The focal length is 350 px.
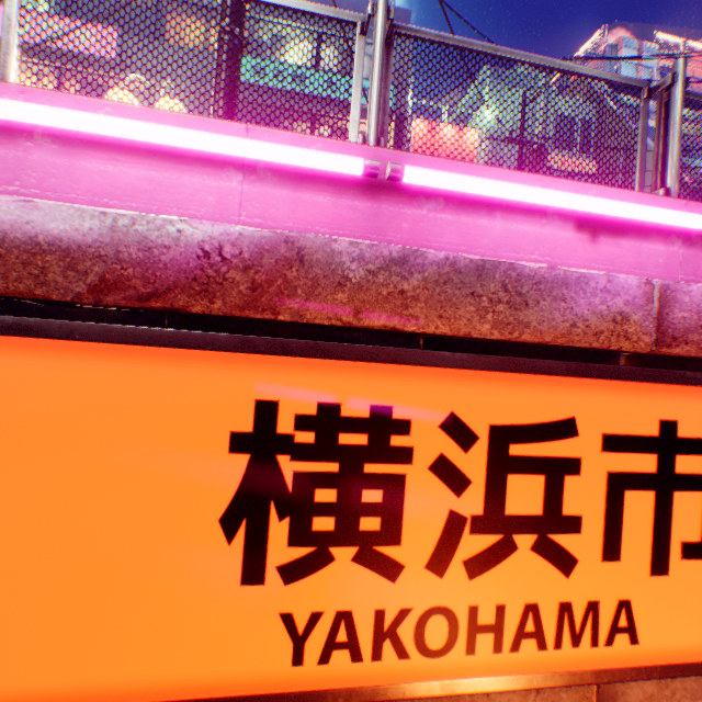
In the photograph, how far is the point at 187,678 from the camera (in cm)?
152

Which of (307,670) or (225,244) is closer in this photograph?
(225,244)

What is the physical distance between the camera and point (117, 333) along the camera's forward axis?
1480 mm

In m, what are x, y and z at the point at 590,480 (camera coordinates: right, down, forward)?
(1.25, 0.68, 1.84)

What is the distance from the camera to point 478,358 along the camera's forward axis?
68.5 inches

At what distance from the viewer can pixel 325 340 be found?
1.73m

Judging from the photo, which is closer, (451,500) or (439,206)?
(451,500)

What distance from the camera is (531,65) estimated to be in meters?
2.87

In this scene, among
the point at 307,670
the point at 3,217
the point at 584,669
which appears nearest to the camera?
the point at 3,217

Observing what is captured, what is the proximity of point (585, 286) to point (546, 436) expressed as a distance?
781 mm

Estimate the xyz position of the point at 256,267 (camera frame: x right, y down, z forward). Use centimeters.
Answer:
(-41, -36, 152)

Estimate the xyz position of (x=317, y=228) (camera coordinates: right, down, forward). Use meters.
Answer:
(-0.20, -0.73, 2.08)

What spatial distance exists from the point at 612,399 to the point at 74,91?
57.0 ft

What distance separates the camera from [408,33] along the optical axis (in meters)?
2.70

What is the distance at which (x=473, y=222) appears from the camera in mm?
2240

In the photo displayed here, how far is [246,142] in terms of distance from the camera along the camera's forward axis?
1.82m

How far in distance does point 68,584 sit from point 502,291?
2.29 metres

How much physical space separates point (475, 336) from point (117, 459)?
66.0 inches

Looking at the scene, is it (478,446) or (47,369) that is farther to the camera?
(478,446)

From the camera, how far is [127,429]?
4.87 feet

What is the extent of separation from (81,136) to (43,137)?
185 millimetres

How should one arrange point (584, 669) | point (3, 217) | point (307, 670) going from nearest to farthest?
point (3, 217)
point (307, 670)
point (584, 669)

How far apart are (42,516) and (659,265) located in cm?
380
